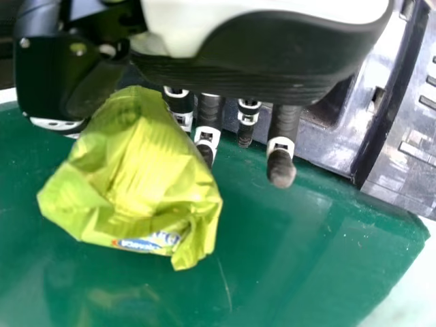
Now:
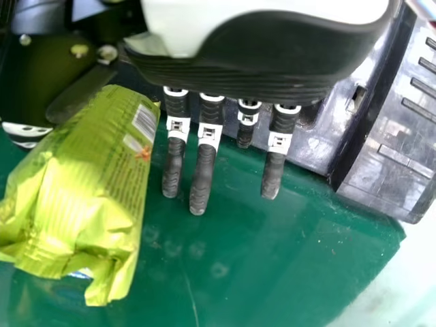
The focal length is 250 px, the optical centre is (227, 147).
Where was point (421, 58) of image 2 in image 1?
[434, 56]
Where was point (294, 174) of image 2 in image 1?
[318, 175]
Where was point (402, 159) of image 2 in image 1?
[423, 156]
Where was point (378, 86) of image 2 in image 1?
[396, 87]
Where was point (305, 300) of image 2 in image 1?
[333, 287]
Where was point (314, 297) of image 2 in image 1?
[341, 285]
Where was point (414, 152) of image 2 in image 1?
[434, 149]
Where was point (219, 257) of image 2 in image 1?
[249, 246]
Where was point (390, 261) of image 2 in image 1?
[414, 256]
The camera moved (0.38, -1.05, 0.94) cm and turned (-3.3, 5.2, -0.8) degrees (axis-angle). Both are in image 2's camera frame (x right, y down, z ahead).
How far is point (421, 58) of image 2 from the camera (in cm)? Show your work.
In image 1: (434, 56)
Lens distortion: too large to triangulate
Depth ≈ 14.6 cm
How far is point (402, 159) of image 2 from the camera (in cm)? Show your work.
In image 1: (423, 156)
Lens distortion: too large to triangulate
Depth ≈ 17.5 cm
